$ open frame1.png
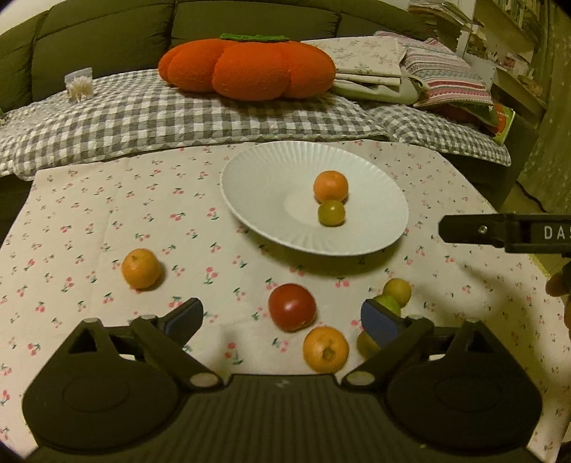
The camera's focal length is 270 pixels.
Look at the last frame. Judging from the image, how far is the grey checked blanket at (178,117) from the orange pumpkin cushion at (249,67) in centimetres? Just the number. 13.9
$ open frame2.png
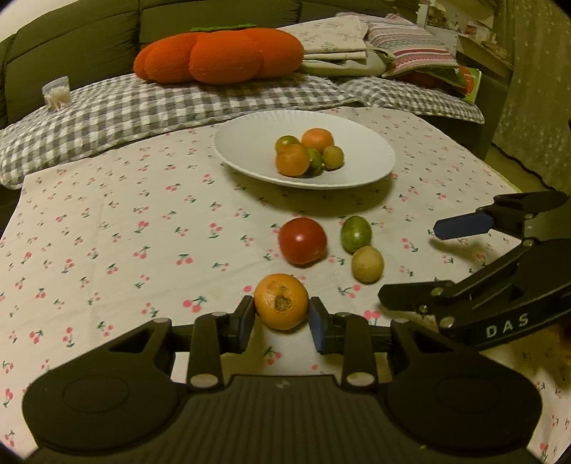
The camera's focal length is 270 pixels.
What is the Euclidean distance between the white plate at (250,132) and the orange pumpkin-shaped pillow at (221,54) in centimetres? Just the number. 18.0
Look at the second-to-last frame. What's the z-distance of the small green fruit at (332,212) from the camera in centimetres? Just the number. 27.5
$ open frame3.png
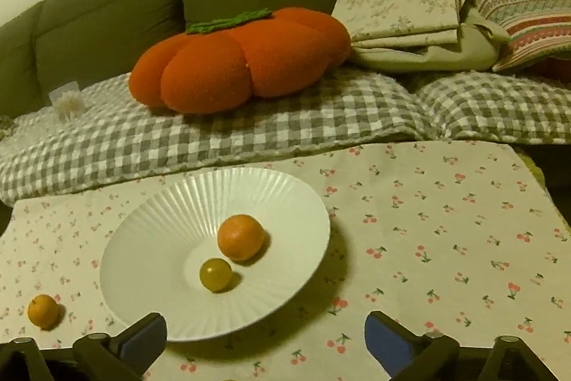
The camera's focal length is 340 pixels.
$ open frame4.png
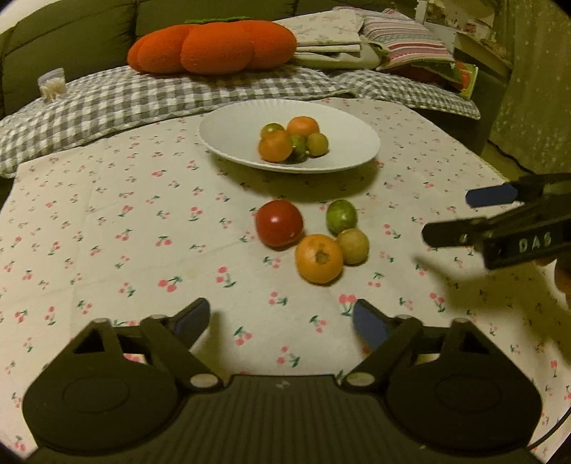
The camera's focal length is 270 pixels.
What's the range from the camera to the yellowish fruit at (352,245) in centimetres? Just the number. 18.9
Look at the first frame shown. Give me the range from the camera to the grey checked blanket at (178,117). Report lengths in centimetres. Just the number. 37.4
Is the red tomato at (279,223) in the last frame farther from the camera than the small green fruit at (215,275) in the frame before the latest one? no
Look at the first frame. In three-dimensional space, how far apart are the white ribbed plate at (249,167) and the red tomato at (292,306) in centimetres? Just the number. 18.7
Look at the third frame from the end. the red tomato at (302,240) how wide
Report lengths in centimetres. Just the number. 3.6
